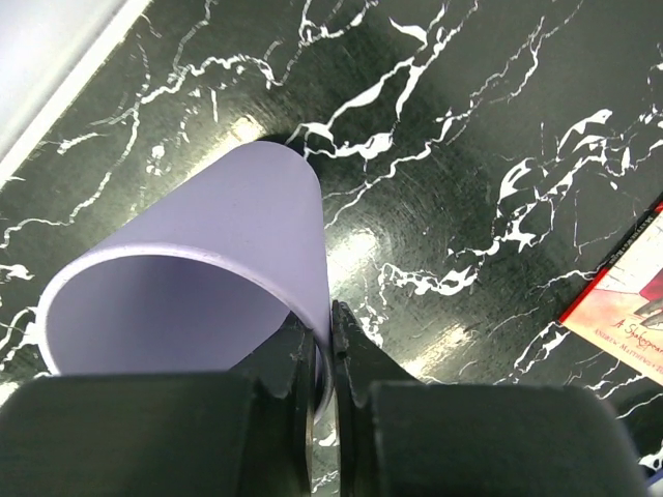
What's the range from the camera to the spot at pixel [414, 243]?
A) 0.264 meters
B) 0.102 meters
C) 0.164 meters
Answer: A)
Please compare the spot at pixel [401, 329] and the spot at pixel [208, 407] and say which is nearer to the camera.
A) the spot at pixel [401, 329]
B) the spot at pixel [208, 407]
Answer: B)
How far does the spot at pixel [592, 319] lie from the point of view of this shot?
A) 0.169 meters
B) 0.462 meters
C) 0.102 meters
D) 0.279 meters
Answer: D)
